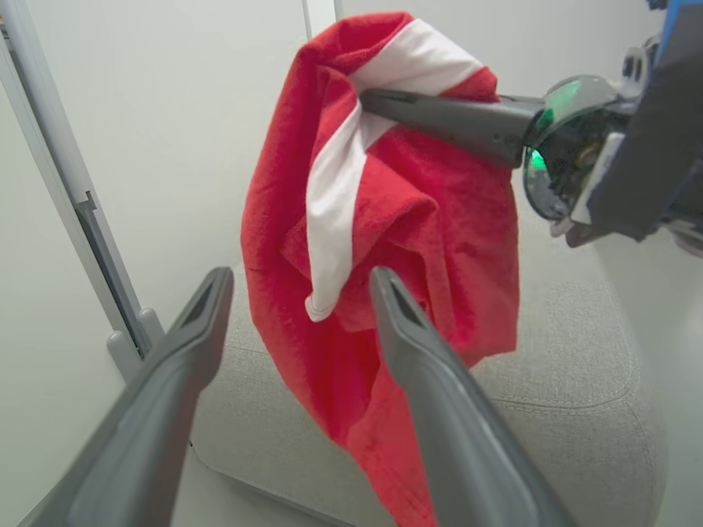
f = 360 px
more remote of the spot at (209,121) and the spot at (449,56) - The spot at (209,121).
depth to the spot at (45,173) - 50.6 cm.
less depth (the spot at (171,18) vs the spot at (179,368)) - The spot at (179,368).
